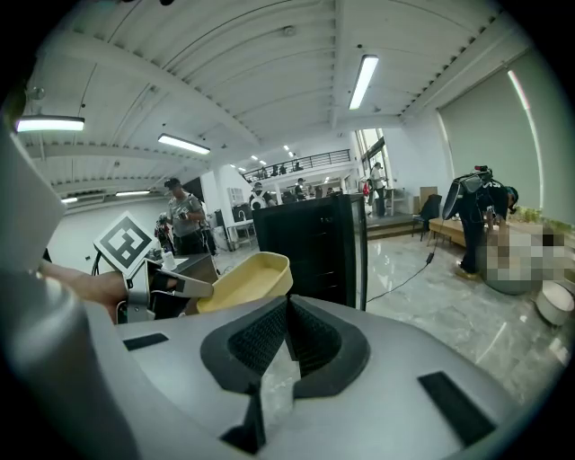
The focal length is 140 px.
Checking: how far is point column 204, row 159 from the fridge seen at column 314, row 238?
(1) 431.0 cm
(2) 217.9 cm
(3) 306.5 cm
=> (1) 431.0 cm
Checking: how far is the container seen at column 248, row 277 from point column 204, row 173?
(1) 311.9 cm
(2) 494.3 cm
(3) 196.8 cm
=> (2) 494.3 cm
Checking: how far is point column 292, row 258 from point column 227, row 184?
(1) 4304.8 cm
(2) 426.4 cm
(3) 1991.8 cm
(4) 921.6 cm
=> (2) 426.4 cm
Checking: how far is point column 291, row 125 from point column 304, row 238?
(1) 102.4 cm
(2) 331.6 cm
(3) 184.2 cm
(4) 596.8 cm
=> (2) 331.6 cm
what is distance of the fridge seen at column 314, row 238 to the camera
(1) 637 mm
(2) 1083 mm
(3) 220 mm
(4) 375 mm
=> (1) 637 mm
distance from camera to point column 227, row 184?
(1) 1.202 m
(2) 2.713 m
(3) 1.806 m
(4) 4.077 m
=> (4) 4.077 m
